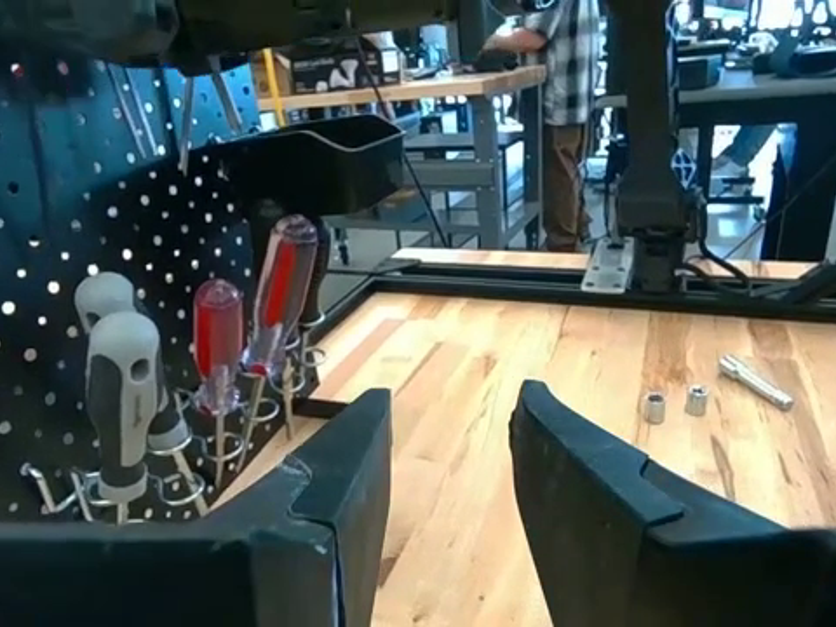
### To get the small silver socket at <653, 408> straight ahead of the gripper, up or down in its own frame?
down

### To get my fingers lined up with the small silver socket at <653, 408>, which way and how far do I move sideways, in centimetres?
right 19.5

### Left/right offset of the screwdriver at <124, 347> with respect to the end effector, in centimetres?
left 12.1

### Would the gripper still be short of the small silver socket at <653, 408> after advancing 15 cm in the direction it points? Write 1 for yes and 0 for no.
1

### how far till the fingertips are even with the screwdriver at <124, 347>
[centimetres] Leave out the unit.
10.6

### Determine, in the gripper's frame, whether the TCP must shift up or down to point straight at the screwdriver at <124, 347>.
down

